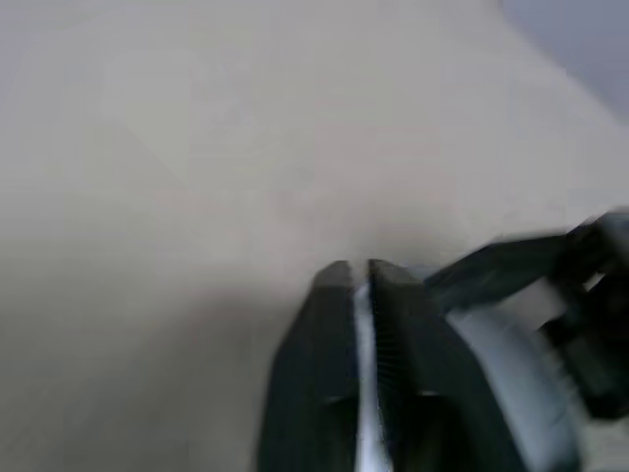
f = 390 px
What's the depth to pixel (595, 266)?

around 0.123 meters

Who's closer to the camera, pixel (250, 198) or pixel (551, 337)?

pixel (551, 337)

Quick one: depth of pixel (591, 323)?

around 0.130 meters

